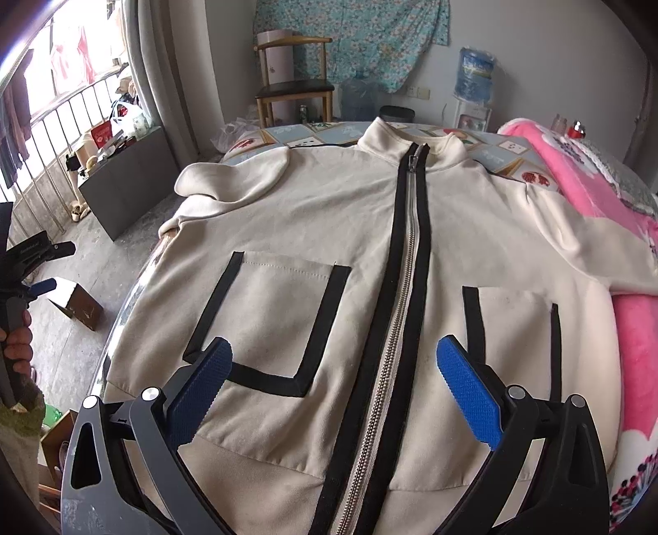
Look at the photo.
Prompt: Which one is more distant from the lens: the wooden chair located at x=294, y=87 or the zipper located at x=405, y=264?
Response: the wooden chair

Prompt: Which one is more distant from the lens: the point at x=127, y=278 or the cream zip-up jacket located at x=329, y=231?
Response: the point at x=127, y=278

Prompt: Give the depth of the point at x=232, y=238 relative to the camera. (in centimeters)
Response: around 26.7 cm

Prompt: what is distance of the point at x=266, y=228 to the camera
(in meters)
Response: around 0.275 m

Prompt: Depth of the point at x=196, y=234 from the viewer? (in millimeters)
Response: around 272 mm

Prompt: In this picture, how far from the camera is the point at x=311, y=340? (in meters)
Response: around 0.197 m

